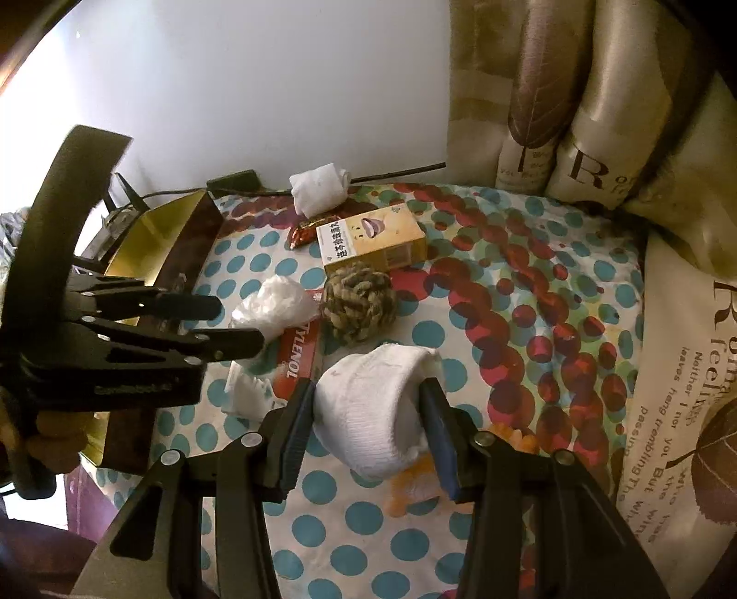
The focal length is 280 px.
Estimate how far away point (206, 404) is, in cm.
20.0
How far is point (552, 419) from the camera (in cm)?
15.2
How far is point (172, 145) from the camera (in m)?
0.304
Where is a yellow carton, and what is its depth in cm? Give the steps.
Position in the image: (385, 237)
Edges: (321, 256), (421, 229)
Size in pixels = sqrt((421 - 321)^2 + (256 - 229)^2) = 104 px
Actual size: about 8.3 cm
Depth = focal length * actual size / size in pixels = 280 * 8.3 / 104 = 22.3 cm
